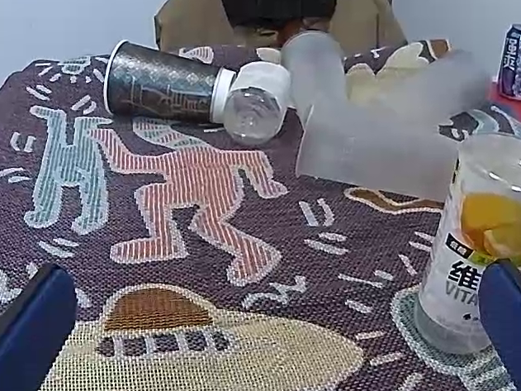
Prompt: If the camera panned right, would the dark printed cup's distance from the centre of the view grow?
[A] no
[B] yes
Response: [B] yes

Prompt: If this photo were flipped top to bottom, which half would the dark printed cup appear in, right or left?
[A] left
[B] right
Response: [A] left

